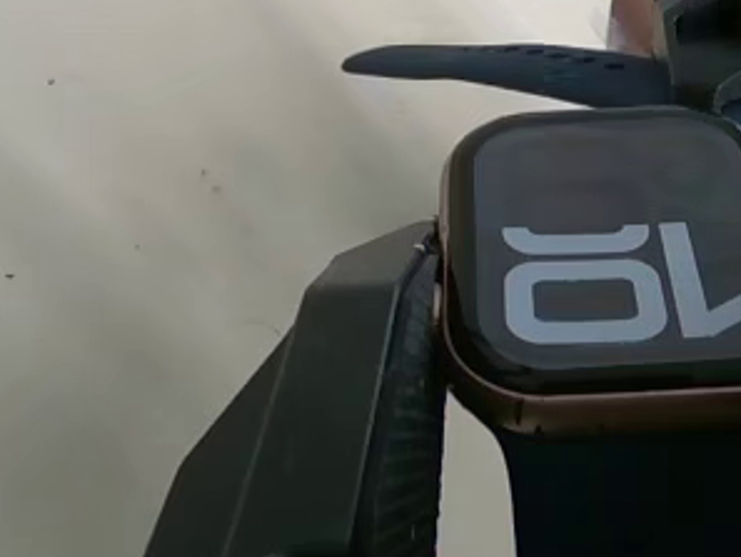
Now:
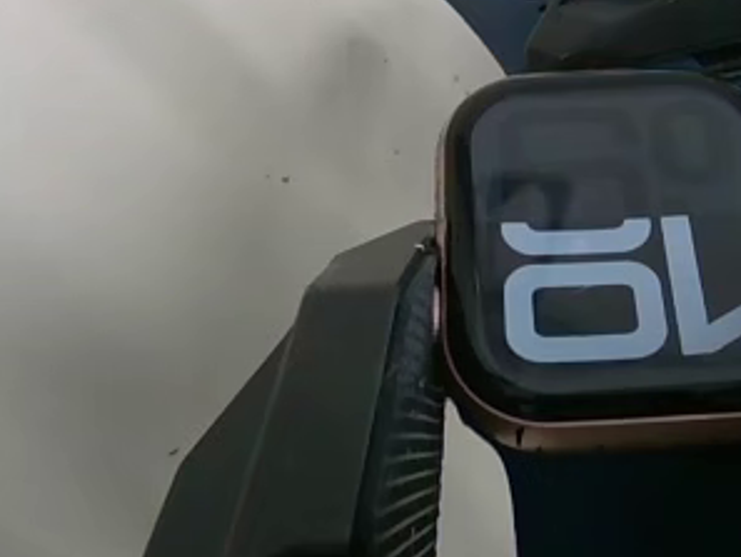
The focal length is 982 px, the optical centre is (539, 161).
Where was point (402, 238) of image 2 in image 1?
on the gripper
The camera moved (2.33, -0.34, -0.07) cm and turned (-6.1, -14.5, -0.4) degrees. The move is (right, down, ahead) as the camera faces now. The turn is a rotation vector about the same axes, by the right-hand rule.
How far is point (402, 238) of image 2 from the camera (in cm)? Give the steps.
Match in image 1: it moves with the camera, so can't triangulate
Depth ≈ 9.6 cm
